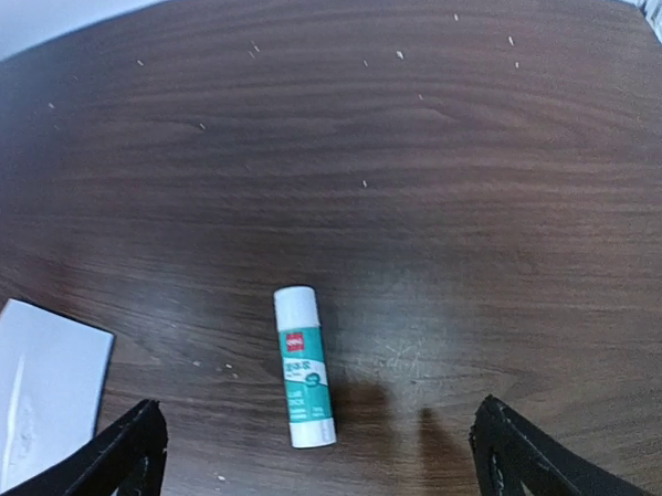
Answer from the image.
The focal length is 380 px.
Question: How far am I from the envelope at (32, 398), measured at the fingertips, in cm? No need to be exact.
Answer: Approx. 27 cm.

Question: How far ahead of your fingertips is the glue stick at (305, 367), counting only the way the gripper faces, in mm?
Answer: Approx. 80 mm.

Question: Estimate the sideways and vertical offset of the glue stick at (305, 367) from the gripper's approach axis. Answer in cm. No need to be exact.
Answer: 1 cm to the left; 5 cm down.

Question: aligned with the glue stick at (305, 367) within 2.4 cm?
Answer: No.

